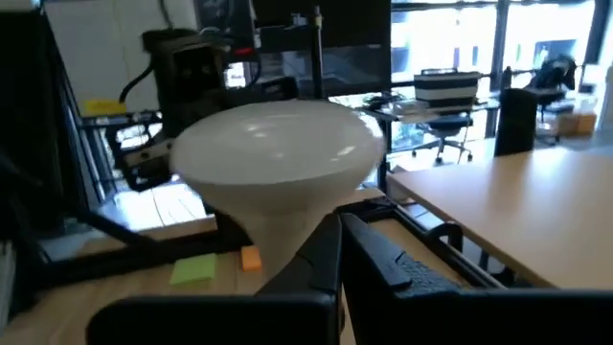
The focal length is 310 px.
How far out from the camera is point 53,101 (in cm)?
226.4

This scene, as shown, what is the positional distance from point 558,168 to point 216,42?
1105 mm

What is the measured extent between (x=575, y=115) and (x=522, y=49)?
868 millimetres

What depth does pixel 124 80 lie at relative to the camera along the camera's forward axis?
8.006ft

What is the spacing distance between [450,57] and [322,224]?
3773mm

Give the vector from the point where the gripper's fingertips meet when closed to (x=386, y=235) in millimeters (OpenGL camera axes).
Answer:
(147, -110, -541)

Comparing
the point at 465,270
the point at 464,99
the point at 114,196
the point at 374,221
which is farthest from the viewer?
the point at 114,196

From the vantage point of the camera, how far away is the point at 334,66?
3.221 meters

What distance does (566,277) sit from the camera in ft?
1.660

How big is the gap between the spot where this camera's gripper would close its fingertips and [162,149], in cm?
20.1

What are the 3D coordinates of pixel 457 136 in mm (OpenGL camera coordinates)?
(1532, 388, -3250)

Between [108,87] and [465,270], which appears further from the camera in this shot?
[108,87]

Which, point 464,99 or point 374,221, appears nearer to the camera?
point 374,221

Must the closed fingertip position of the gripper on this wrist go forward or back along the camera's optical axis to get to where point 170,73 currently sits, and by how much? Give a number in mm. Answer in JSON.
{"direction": "forward", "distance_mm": 166}

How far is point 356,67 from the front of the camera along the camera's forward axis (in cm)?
325.5

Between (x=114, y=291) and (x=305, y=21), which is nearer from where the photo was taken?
(x=114, y=291)

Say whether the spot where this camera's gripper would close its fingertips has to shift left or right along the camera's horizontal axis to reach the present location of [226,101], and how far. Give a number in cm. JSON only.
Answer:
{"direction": "left", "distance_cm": 8.3}

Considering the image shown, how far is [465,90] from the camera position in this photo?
7.029 ft

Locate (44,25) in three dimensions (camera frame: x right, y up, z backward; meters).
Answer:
(-1.874, 1.043, -2.177)

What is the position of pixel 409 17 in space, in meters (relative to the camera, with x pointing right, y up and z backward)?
(1.005, 1.587, -3.157)

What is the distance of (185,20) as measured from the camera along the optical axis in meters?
2.354

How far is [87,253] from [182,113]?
59.1 centimetres

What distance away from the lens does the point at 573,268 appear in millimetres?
524

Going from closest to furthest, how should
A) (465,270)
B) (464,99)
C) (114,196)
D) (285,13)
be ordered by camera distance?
(465,270)
(285,13)
(464,99)
(114,196)

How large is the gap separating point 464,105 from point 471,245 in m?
1.812

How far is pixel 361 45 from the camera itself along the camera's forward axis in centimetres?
317.9

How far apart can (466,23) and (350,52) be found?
1.269 metres
